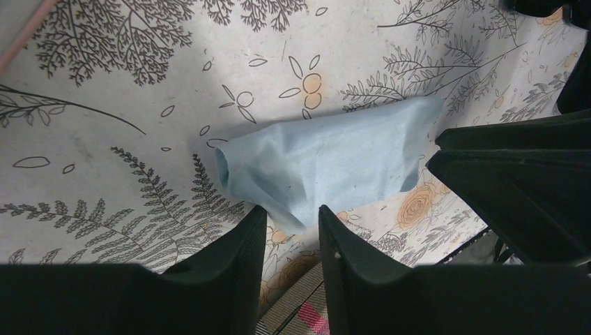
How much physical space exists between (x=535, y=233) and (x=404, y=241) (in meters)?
0.102

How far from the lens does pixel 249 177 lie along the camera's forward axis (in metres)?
0.133

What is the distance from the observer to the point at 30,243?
104 mm

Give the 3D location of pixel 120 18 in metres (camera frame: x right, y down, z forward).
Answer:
(-0.052, -0.045, 0.088)

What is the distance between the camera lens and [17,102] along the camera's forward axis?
85 mm

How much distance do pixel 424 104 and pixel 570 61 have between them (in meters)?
0.180

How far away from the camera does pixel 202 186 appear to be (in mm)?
128

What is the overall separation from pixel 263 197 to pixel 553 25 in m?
0.237

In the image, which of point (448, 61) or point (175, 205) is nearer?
point (175, 205)

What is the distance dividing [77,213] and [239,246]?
65 mm

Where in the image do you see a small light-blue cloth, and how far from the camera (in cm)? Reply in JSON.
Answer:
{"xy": [327, 162], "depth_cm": 15.6}

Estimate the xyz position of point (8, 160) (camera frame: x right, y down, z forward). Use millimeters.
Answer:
(-88, -3, 90)

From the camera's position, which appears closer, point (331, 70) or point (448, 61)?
point (331, 70)

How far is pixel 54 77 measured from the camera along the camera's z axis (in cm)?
8.7

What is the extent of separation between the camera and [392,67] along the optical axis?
5.96 inches

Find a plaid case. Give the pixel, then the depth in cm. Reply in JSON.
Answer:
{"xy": [310, 314], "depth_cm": 16.6}

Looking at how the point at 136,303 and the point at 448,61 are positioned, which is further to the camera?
the point at 448,61

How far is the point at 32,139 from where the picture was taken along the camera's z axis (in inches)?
3.57

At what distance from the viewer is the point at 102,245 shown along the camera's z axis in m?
0.118
